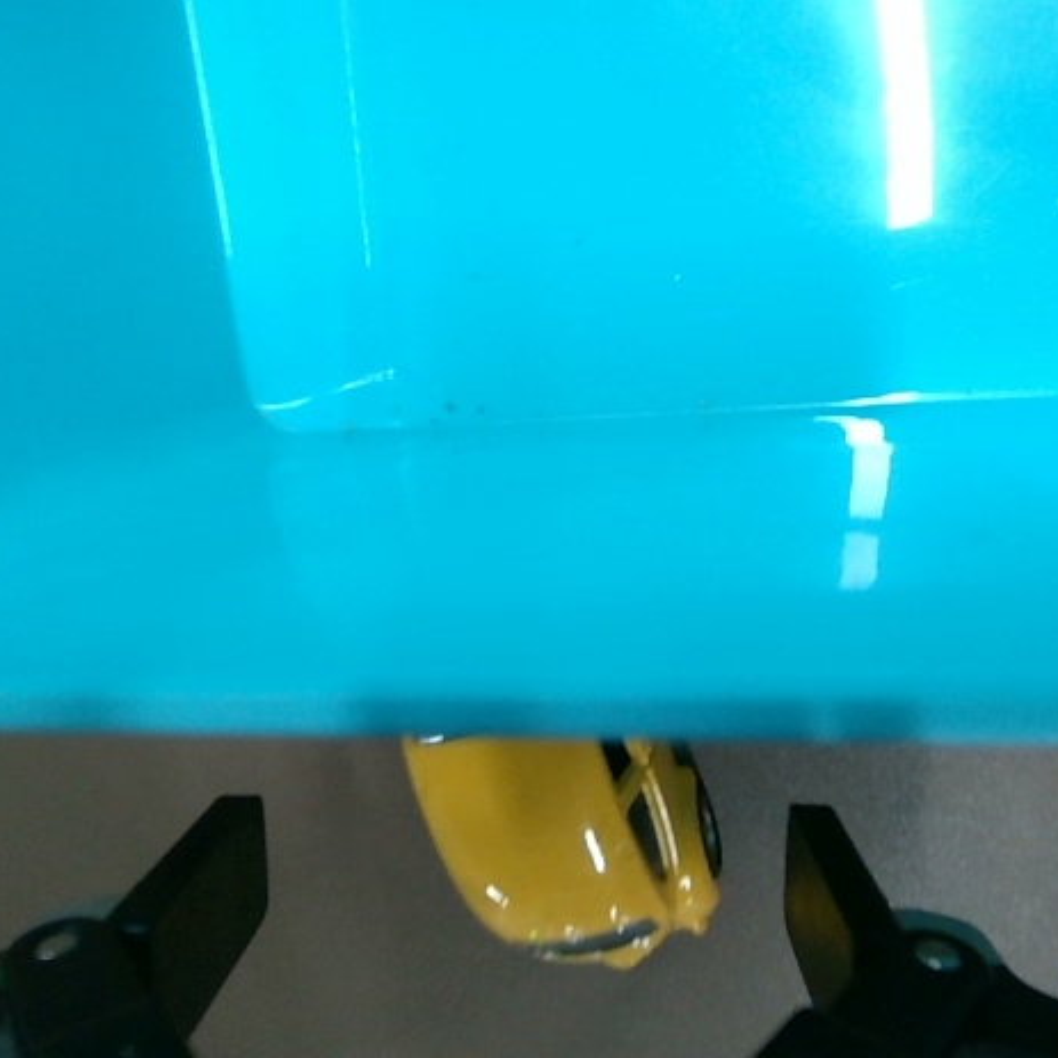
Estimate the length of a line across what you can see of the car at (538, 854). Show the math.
Actual span ≈ 5.6 cm
Endpoints: (437, 854), (720, 854)
Span in pixels = 720 - 437 = 283 px
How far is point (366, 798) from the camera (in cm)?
19.7
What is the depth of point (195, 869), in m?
0.12
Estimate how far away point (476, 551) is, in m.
0.11
